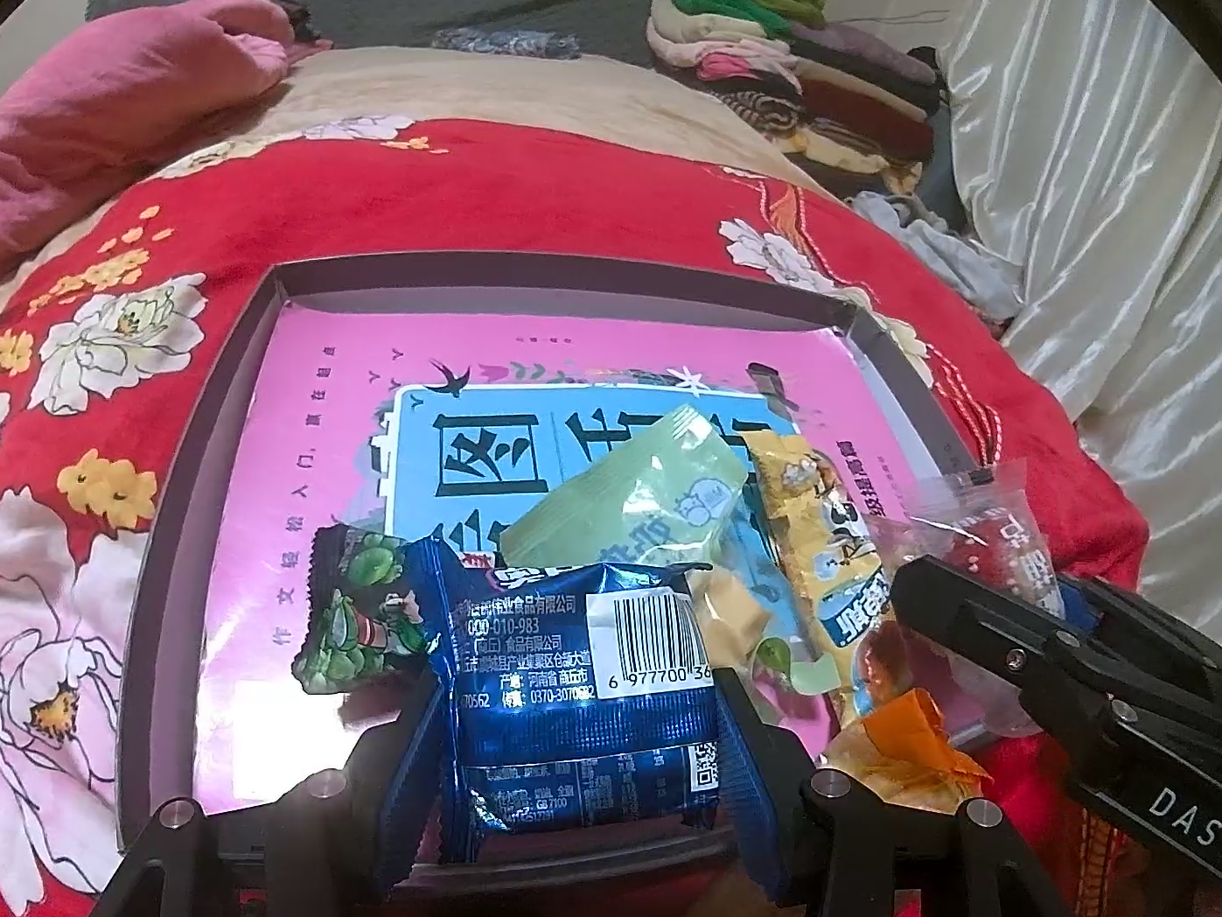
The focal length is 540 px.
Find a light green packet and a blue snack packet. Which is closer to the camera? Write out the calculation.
Light green packet: at (661, 498), depth ~ 14.7 cm
Blue snack packet: at (578, 675), depth ~ 10.2 cm
Compare the depths: 10.2 < 14.7
Answer: blue snack packet
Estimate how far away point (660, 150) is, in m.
0.505
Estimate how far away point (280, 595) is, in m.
0.141
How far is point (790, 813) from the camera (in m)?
0.071
